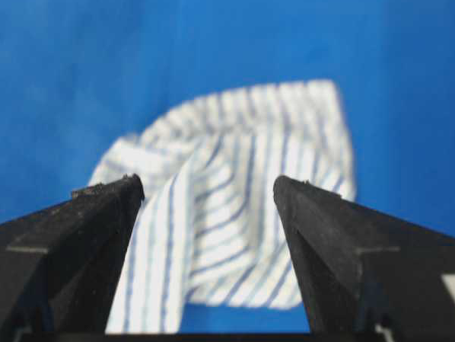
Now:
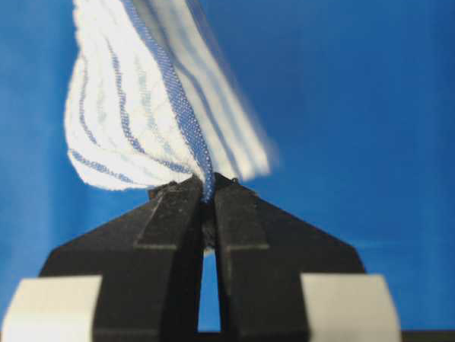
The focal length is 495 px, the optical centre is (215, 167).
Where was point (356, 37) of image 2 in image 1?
[408, 128]
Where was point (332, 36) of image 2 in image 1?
[386, 125]
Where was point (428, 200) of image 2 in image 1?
out of view
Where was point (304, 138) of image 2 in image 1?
hidden
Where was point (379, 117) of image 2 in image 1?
[425, 202]
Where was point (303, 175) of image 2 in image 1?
hidden
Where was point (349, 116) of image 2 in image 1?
[397, 197]
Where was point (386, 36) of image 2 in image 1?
[437, 130]
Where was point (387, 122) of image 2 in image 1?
[433, 207]
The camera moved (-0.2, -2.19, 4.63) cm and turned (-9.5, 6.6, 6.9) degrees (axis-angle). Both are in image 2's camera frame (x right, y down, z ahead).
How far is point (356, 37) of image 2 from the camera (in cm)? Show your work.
In image 1: (408, 128)
Lens distortion: small
Without the rotation = (408, 128) rotated by (9.5, -6.6, -6.9) degrees = (339, 27)
Disparity in x = 339 − 356 = -17 px
Pixels from centre = 339 − 215 = 124 px
Depth = (focal length × move right − pixels from centre × move ahead) / disparity = (495 × (-0.2) − 124 × 4.63) / (-17) = (-99 − 574.12) / (-17) = -673.12 / (-17) = 39.6 cm
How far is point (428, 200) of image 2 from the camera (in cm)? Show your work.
In image 1: out of view, so can't triangulate
Depth ≈ 40.7 cm
